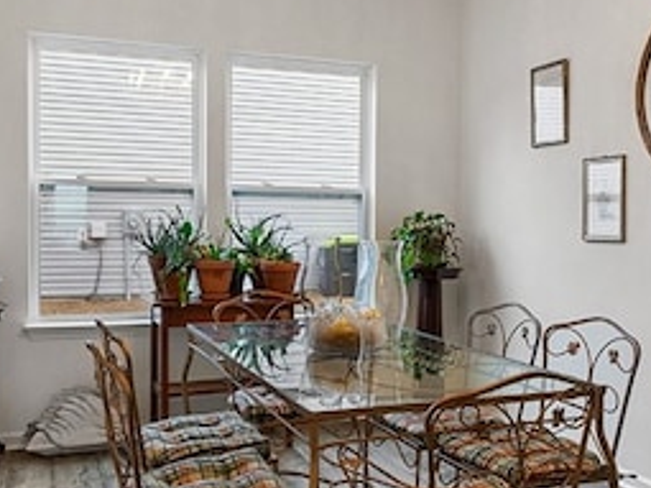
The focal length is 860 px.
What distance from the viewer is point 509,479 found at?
252 cm

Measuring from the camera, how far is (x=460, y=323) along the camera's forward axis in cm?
526

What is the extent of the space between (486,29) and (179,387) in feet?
8.69

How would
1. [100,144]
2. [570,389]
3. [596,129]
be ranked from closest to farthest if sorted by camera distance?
[570,389] < [596,129] < [100,144]

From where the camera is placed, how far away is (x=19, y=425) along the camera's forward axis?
4511mm

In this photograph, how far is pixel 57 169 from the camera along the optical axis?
15.1ft

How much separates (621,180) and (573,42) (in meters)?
0.79

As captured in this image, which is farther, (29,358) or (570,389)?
(29,358)

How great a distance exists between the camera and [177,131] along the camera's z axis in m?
4.79

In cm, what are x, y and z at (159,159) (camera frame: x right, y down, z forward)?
(-90, -47, 477)

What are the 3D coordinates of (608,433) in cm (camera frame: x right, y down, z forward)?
(132, 87, 396)

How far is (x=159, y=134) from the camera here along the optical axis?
15.6ft

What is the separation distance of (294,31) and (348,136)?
0.70 m

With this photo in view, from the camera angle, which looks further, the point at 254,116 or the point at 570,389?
the point at 254,116

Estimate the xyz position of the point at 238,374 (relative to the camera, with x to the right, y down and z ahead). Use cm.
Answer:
(-25, 37, 258)

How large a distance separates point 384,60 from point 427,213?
971mm

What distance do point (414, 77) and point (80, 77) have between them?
193 cm

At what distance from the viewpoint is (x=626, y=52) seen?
372 cm

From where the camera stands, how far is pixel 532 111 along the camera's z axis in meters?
4.48

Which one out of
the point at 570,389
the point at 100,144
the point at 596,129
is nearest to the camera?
the point at 570,389

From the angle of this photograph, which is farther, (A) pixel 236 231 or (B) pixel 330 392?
(A) pixel 236 231

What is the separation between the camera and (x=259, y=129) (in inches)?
194

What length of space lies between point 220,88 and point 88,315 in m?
1.42
